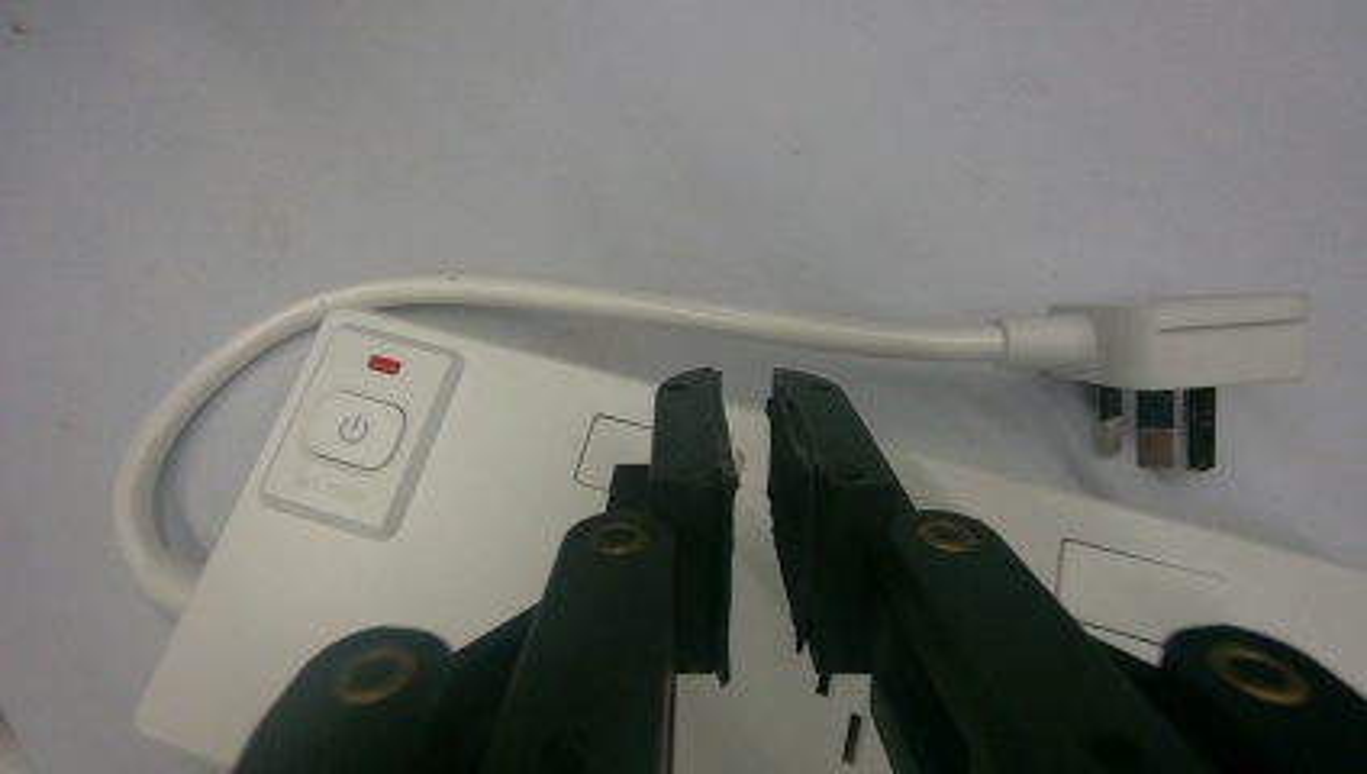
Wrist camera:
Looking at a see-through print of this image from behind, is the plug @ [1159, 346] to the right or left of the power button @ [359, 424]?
left
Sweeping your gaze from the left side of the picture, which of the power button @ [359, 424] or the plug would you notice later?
the plug
